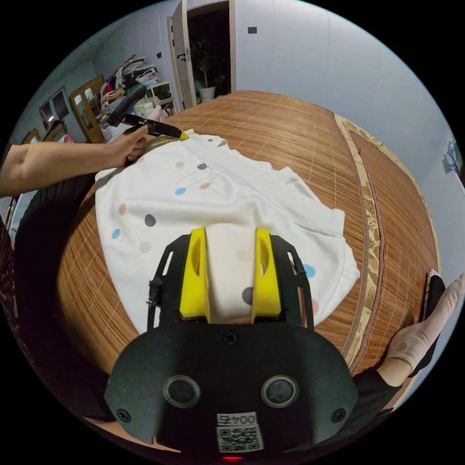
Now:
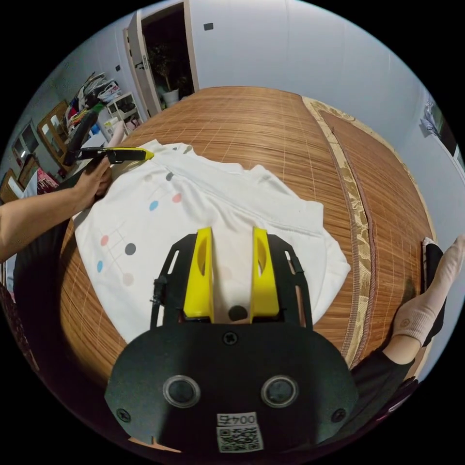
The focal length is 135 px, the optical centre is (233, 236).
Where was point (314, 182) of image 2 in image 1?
[336, 193]
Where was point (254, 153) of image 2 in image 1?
[284, 157]
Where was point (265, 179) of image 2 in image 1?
[292, 181]
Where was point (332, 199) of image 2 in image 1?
[350, 211]
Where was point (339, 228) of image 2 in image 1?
[354, 238]
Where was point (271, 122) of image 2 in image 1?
[303, 133]
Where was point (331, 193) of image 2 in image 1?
[350, 206]
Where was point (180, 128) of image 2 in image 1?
[216, 122]
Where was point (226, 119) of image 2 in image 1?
[261, 123]
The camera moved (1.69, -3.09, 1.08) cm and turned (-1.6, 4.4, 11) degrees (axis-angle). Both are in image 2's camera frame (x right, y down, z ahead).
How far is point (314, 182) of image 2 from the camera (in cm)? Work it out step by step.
In image 1: (336, 193)
Lens distortion: too large to triangulate
Depth by eye ≈ 26.9 cm
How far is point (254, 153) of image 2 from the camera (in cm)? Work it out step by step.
In image 1: (284, 157)
Lens distortion: too large to triangulate
Depth by eye ≈ 31.3 cm
